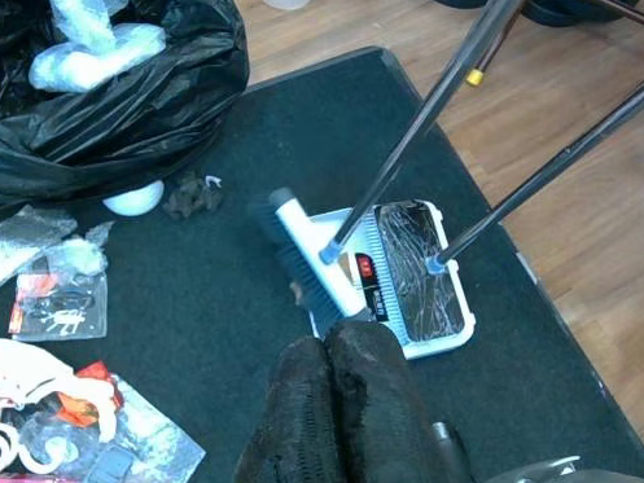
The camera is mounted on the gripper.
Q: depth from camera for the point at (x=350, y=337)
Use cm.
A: About 8.7 cm
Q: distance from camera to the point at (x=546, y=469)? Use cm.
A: About 46.5 cm
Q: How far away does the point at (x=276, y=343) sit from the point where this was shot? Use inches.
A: About 29.0 in
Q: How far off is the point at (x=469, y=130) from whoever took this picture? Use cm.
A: About 94.0 cm
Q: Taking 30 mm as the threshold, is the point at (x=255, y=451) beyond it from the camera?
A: Yes
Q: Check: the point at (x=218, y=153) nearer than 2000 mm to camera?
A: Yes
